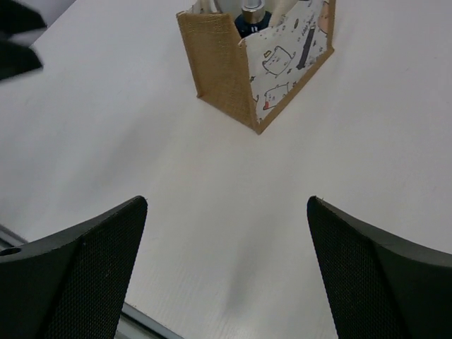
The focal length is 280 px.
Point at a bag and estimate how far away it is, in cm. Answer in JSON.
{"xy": [248, 77], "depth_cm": 33.9}
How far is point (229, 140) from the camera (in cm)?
43.2
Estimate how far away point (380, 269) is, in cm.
7.9
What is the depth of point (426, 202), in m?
0.34
